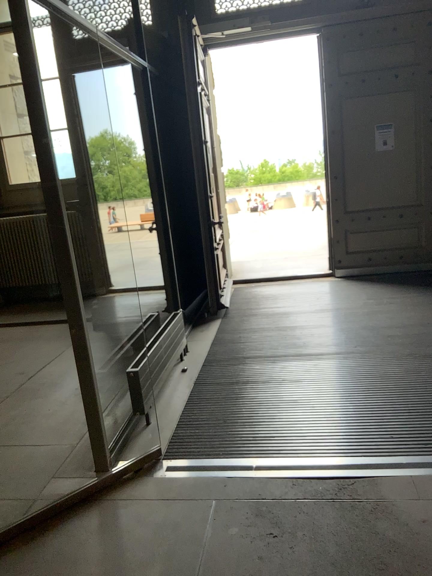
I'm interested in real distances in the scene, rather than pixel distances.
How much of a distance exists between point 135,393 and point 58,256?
115cm

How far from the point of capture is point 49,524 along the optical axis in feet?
7.10

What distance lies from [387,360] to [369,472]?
1352mm

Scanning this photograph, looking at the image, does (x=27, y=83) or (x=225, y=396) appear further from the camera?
(x=225, y=396)

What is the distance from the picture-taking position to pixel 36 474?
2.55 m

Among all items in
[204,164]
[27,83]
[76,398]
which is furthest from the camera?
[204,164]

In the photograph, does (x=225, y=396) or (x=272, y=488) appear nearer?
(x=272, y=488)

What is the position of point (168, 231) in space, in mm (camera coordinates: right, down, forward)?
(-417, -472, 4160)

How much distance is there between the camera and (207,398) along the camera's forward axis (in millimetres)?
3213

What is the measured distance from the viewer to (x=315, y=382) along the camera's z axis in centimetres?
325

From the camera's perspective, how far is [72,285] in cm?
231

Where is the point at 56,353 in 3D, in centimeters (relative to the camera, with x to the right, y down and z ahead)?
(-145, 61, 434)

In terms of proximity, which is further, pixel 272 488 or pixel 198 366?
pixel 198 366

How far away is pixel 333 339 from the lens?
399cm

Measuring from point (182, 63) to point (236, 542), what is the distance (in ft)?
12.9

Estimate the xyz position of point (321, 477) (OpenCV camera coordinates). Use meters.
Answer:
(0.49, 0.90, 2.27)

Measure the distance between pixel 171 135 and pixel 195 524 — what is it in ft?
11.1

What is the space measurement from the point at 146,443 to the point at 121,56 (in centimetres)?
246

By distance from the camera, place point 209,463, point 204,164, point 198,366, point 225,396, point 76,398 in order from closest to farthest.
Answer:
point 209,463, point 225,396, point 76,398, point 198,366, point 204,164

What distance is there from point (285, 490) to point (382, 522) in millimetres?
433

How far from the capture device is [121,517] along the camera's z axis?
7.03 feet

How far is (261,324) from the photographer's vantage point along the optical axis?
181 inches

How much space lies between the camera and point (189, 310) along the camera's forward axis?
189 inches
